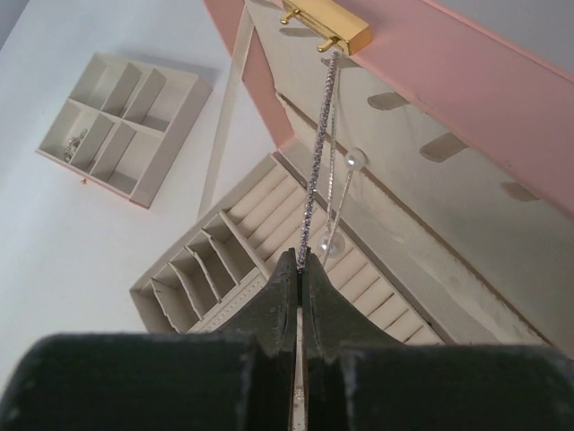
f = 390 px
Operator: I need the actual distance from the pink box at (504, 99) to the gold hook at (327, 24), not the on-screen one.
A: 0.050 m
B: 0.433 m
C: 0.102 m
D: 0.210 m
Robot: A: 0.050 m
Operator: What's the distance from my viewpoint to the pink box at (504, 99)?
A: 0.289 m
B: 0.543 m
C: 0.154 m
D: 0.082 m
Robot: D: 0.082 m
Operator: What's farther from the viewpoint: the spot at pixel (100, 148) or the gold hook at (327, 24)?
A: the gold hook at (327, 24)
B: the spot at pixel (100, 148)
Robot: B: the spot at pixel (100, 148)
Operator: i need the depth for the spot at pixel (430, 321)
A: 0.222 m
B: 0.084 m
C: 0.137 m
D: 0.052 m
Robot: A: 0.222 m
